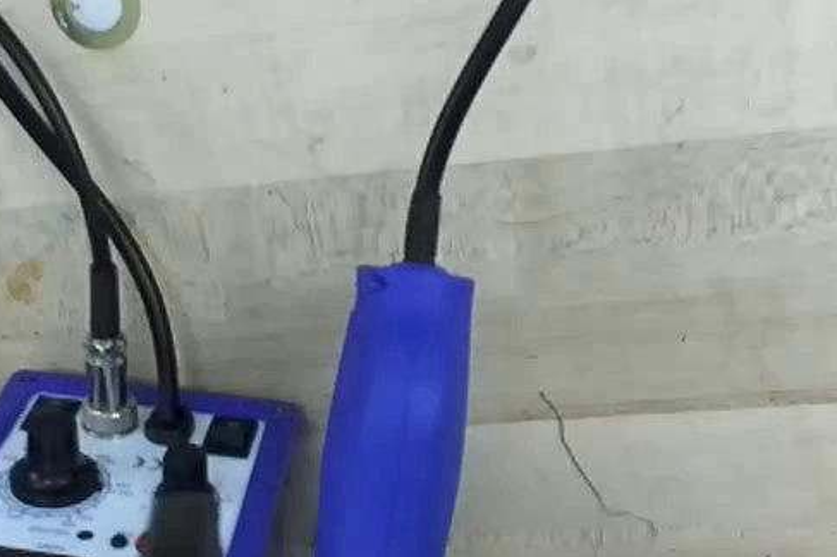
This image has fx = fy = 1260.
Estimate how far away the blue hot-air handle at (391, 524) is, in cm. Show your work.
Real size ≈ 3.5 cm
Edges: (319, 519), (449, 529)
Apparent size = √((449 - 319)² + (529 - 519)²) = 130 px
Depth = focal length · real size / apparent size = 1260 · 3.5 / 130 = 33.9 cm
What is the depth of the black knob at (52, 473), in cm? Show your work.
Real size ≈ 2.9 cm
Edges: (28, 416), (66, 506)
Apparent size = √((66 - 28)² + (506 - 416)²) = 98 px
Depth = focal length · real size / apparent size = 1260 · 2.9 / 98 = 37.3 cm
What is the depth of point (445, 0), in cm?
35.6
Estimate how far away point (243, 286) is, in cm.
41.0
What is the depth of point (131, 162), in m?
0.393
